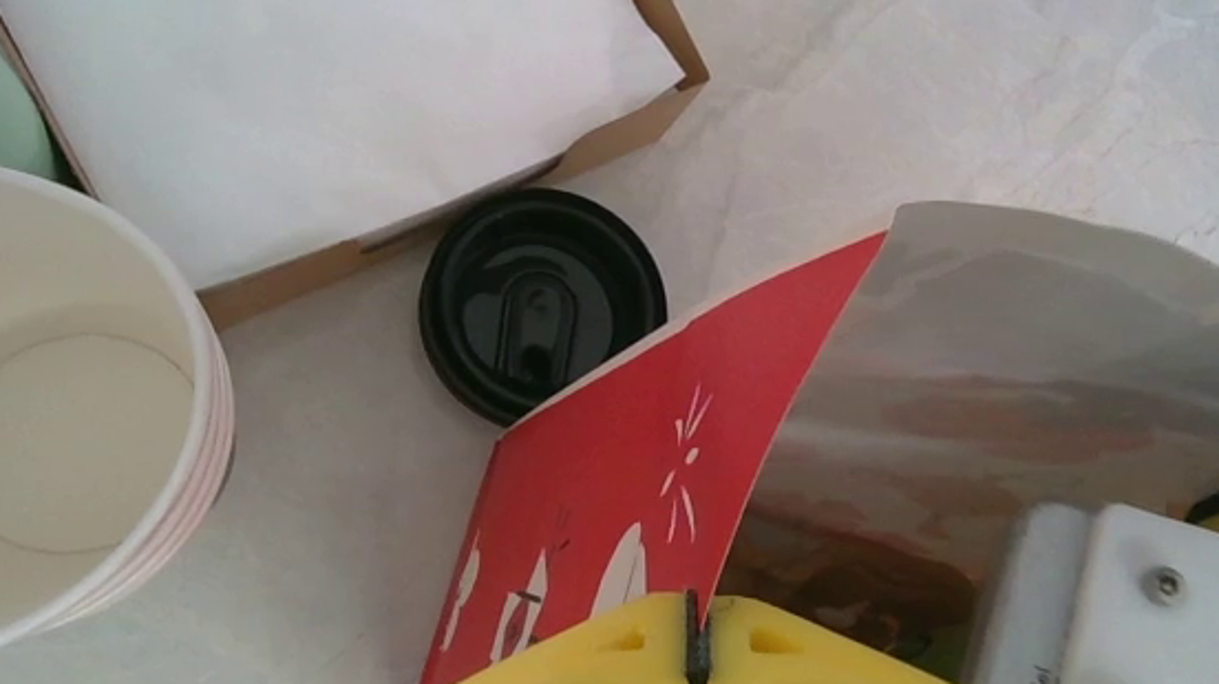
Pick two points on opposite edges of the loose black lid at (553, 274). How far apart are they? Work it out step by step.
Physical size ≈ 9.1 cm
Opposite edges: (427, 357), (628, 225)
Apparent size = √((628 − 427)² + (357 − 225)²) = 240 px
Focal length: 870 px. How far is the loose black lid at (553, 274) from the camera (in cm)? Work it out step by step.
Distance = focal length × physical size ÷ apparent size = 870 × 9.1 ÷ 240 = 33.0 cm
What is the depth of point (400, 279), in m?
0.33
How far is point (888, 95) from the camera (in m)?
0.44
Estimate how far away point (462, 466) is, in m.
0.33
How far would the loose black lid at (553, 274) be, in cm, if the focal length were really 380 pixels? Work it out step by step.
Distance = focal length × physical size ÷ apparent size = 380 × 9.1 ÷ 240 = 14.4 cm
